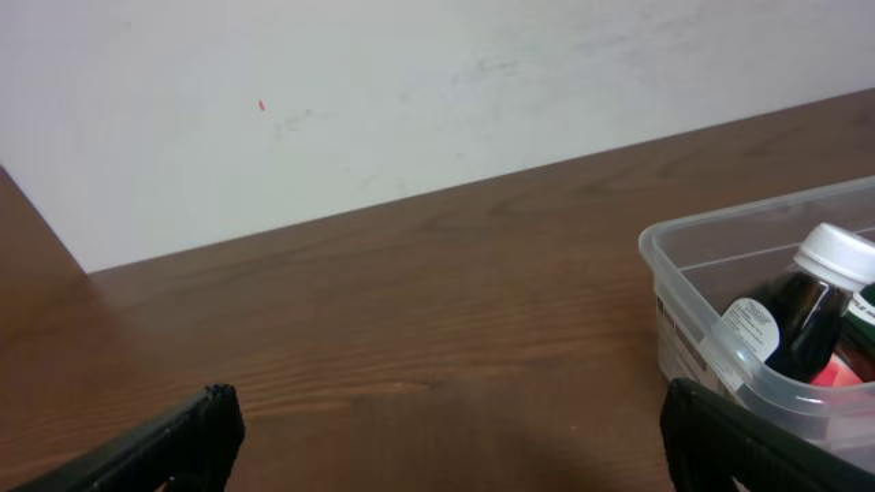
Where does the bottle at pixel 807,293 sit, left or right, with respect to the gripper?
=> right
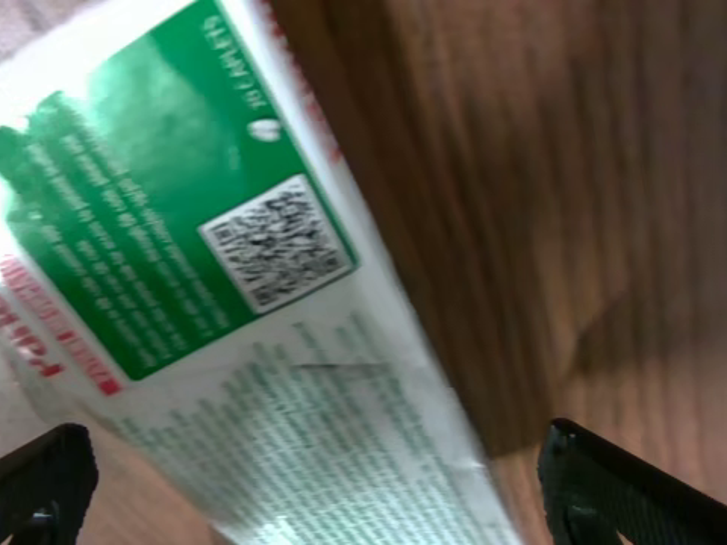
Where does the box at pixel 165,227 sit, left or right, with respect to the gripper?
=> left
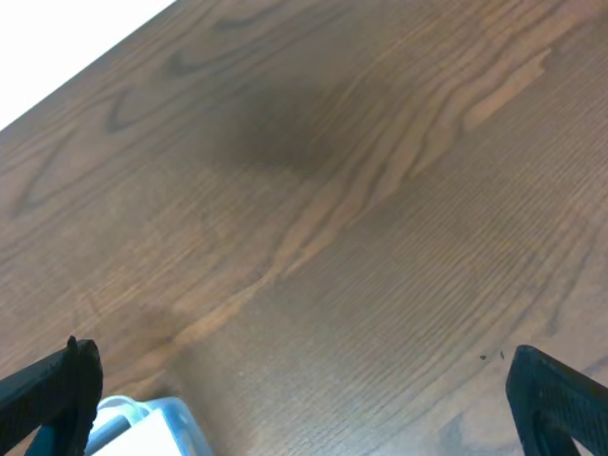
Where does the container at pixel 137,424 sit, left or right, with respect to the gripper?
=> left
